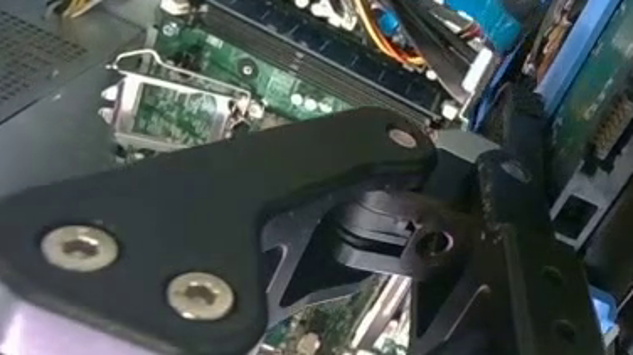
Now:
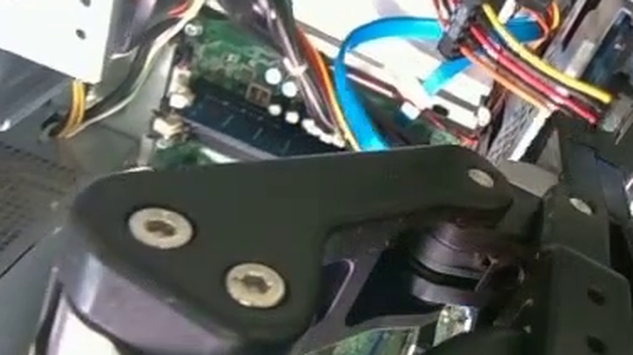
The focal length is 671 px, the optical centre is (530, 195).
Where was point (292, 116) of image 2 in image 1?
[301, 0]
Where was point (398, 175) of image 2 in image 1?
on the gripper
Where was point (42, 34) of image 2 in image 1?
out of view
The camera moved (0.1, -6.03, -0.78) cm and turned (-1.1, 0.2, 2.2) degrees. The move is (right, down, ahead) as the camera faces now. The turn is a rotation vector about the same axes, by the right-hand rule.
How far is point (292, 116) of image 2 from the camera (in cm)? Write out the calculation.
Match in image 1: (301, 0)
Lens distortion: small
With the camera's turn undone = (301, 0) rotated by (1.1, -0.2, -2.2) degrees = (289, -5)
Shift in y = -5 - 116 = -121 px
Pixels from centre = -5 - 195 = -200 px
Depth = (focal length · move down - pixels from centre · move ahead) / shift = (671 · (-6.03) - (-200) · (-0.78)) / (-121) = (-4046.13 - 156) / (-121) = -4202.13 / (-121) = 34.7 cm
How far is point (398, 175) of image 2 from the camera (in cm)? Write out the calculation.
Match in image 1: it moves with the camera, so can't triangulate
Depth ≈ 10.2 cm
